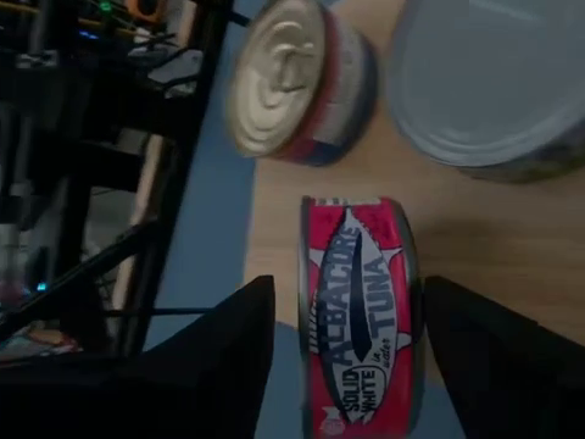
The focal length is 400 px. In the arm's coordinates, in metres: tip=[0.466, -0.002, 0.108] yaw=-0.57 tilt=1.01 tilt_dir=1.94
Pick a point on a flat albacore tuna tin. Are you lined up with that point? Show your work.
Flat albacore tuna tin: pixel (358, 320)
Going straight down, the gripper lands at: (354, 288)
Offset right in the picture ≈ 0.010 m
Offset up in the picture ≈ -0.008 m
Picture right, in the arm's axes = (cos(yaw), sin(yaw)) = (cos(-0.57), sin(-0.57)) = (0.842, -0.540)
Picture up, in the arm's axes = (-sin(yaw), cos(yaw)) = (0.540, 0.842)
Move = offset right × picture right + offset up × picture up = 0.010 × (0.842, -0.540) + (-0.008) × (0.540, 0.842) = (0.004, -0.012) m
Goal = tip + move = (0.466, -0.002) + (0.004, -0.012) = (0.470, -0.014) m
Distance to move = √(0.004² + (-0.012)²) = 0.013 m
Lined up (within 0.02 m)? 0.013 < 0.02, so yes
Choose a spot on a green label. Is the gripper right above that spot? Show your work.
Green label: pixel (529, 83)
Going straight down, the gripper lands at: (354, 288)
Offset right in the picture ≈ 0.035 m
Offset up in the picture ≈ 0.058 m
Picture right, in the arm's axes = (cos(yaw), sin(yaw)) = (cos(-0.57), sin(-0.57)) = (0.842, -0.540)
Picture up, in the arm's axes = (-sin(yaw), cos(yaw)) = (0.540, 0.842)
Move = offset right × picture right + offset up × picture up = 0.035 × (0.842, -0.540) + 0.058 × (0.540, 0.842) = (0.061, 0.030) m
Goal = tip + move = (0.466, -0.002) + (0.061, 0.030) = (0.527, 0.028) m
Distance to move = √(0.061² + 0.030²) = 0.068 m
Lined up (within 0.02 m)? 0.068 ≥ 0.02, so no
